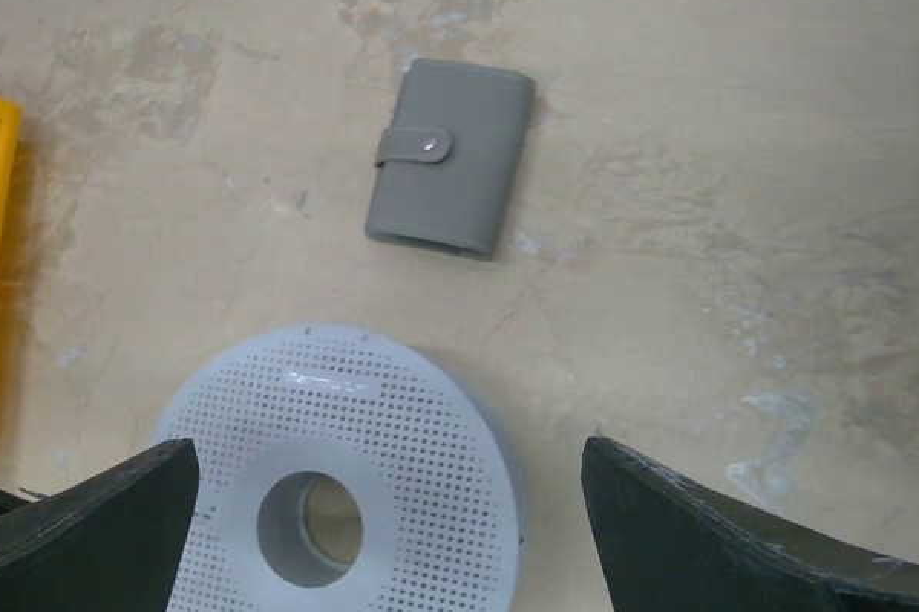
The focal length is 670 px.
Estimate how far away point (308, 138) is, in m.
0.421
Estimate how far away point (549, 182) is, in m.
0.378
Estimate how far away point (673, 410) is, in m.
0.345
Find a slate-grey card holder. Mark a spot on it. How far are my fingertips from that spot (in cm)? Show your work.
Where the fingertips would meet: at (385, 460), depth ≈ 14.8 cm
Slate-grey card holder: at (455, 133), depth ≈ 37.1 cm
Ahead = object depth - fingertip depth = 37.1 - 14.8 = 22.3 cm
Right of the fingertips ≈ 3.6 cm
Down from the fingertips ≈ -14.3 cm
Total distance = √(ahead² + right² + down²) = √(22.3² + 3.6² + (-14.3)²) = 26.7 cm
